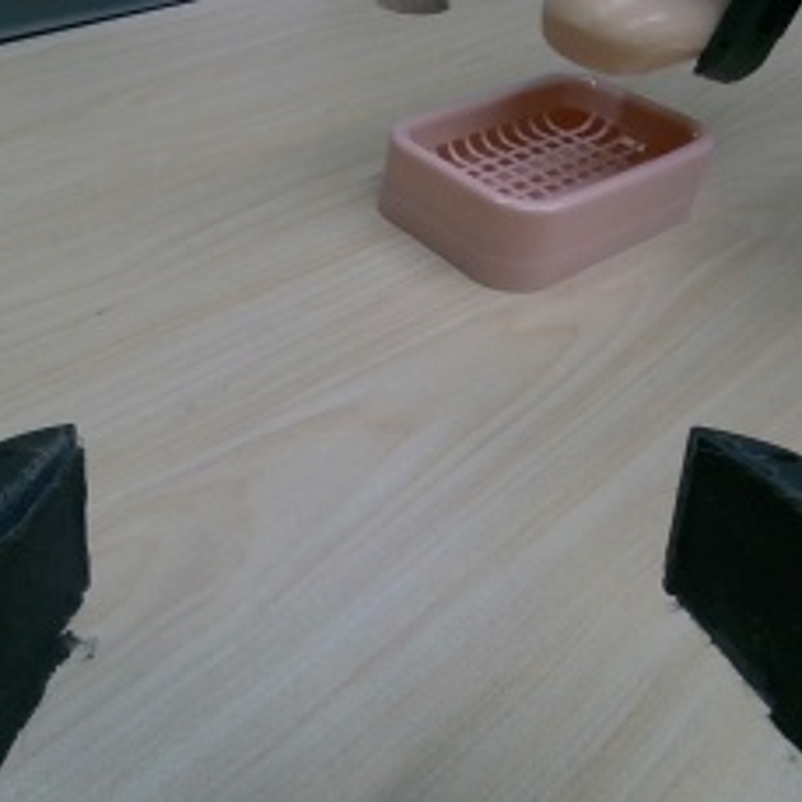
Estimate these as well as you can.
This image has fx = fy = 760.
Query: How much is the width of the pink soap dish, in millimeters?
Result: 131 mm.
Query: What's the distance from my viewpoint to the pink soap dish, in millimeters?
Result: 318 mm.
